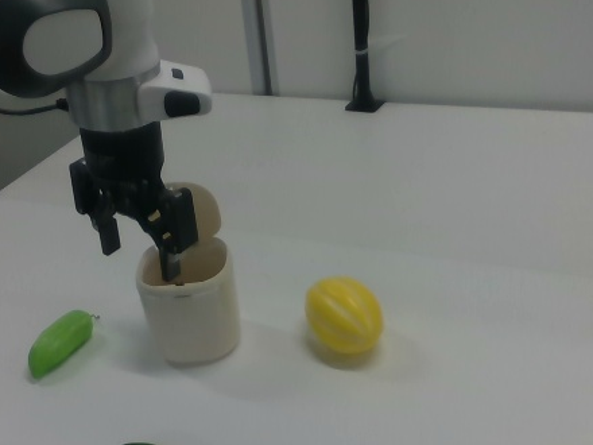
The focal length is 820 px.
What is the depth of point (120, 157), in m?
0.741
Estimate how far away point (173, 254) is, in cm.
80.2
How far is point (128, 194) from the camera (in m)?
0.783
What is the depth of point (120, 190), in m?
0.794
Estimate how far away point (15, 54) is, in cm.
60.2
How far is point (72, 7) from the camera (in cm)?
61.3
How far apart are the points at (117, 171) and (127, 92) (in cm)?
8.0
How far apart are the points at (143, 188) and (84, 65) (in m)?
0.157
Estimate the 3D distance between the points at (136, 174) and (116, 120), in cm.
6.0
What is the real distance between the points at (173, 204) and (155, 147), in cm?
5.5
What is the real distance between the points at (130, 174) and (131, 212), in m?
0.049
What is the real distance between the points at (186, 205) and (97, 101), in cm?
12.9
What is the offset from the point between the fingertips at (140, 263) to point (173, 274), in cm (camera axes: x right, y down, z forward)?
3.7, 1.1, -3.7
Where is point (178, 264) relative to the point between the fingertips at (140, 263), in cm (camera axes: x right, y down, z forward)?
4.3, 0.2, -3.8
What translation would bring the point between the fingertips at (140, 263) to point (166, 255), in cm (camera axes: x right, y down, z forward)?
3.2, -0.7, -4.8
